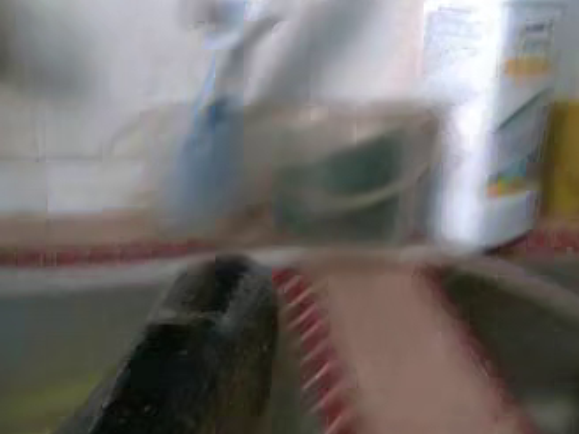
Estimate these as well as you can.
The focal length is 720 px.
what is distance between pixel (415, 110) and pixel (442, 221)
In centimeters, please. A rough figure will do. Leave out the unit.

8

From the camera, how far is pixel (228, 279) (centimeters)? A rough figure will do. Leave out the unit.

9

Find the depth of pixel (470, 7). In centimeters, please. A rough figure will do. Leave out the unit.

43

